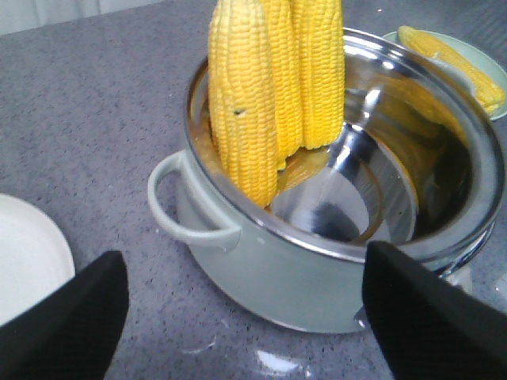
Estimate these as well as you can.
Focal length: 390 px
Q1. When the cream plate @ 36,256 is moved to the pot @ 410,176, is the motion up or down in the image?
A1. up

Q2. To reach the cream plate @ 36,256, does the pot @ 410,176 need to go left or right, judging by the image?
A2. left

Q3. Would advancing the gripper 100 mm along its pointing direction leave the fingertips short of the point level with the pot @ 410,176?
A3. yes

